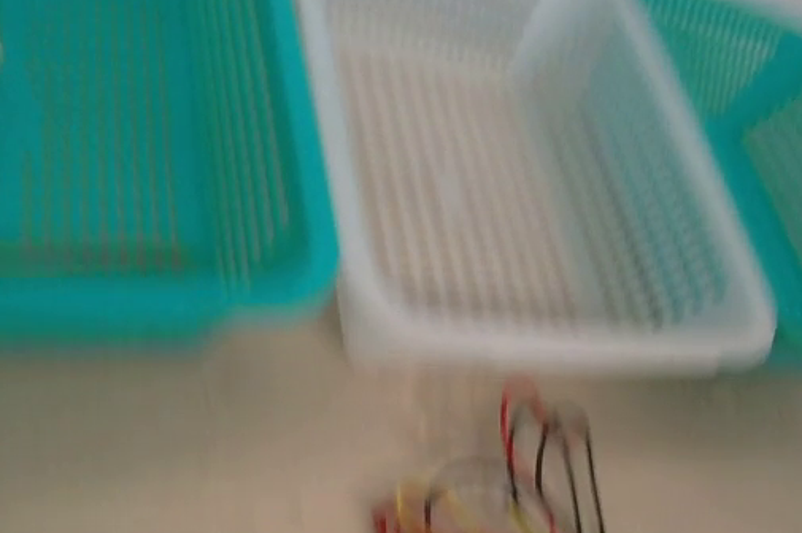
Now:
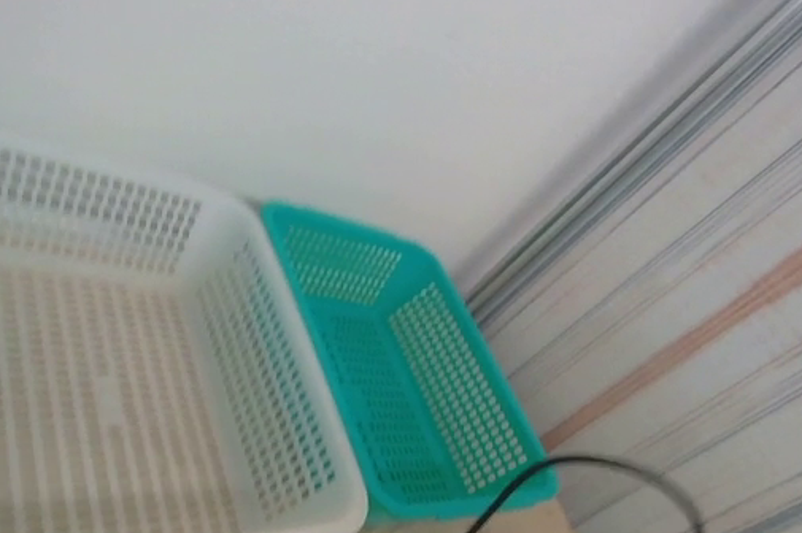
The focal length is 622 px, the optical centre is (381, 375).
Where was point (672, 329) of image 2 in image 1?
out of view
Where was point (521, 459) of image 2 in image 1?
out of view
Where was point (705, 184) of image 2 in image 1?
out of view
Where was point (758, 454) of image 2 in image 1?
out of view
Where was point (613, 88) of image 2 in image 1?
out of view
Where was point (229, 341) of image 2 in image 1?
[575, 141]
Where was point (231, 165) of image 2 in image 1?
out of view
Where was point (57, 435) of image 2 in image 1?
[405, 228]
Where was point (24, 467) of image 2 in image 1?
[377, 256]
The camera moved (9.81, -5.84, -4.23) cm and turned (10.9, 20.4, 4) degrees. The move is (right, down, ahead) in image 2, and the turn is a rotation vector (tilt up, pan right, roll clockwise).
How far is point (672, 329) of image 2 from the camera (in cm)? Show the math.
Match in image 1: out of view, so can't triangulate
Estimated depth ≈ 79.5 cm
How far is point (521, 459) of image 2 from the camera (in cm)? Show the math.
Match in image 1: out of view, so can't triangulate
Estimated depth ≈ 65.8 cm
